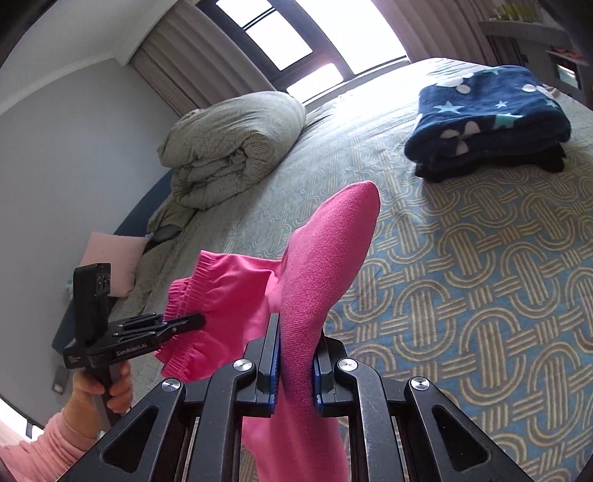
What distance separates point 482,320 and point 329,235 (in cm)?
17.8

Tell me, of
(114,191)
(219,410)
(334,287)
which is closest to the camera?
(219,410)

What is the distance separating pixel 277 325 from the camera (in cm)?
10.4

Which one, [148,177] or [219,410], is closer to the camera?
[219,410]

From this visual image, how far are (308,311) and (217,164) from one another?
95.2 cm

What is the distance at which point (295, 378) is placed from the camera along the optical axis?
0.083 meters

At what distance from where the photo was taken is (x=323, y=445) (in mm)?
77

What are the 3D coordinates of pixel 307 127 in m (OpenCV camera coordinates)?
(0.056, -0.564, 1.079)

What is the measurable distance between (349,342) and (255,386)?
0.631 ft

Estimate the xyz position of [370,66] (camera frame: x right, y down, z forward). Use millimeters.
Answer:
(689, -1673, 1709)

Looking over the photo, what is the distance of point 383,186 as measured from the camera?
391 millimetres

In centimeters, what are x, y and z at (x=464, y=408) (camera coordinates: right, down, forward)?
(13.8, 13.1, 11.7)

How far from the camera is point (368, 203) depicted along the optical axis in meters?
0.110

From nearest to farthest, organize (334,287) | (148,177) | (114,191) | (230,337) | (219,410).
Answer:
1. (219,410)
2. (334,287)
3. (230,337)
4. (114,191)
5. (148,177)

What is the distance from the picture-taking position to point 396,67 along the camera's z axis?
155.9cm

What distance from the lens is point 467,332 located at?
162 millimetres

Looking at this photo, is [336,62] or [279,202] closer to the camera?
[279,202]

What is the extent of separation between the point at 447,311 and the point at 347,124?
74.8 centimetres

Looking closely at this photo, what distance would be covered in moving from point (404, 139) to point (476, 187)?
0.248 m

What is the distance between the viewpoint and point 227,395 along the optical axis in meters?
0.058

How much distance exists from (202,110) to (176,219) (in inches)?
22.51

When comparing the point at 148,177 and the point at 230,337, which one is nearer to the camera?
the point at 230,337

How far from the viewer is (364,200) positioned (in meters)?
0.110
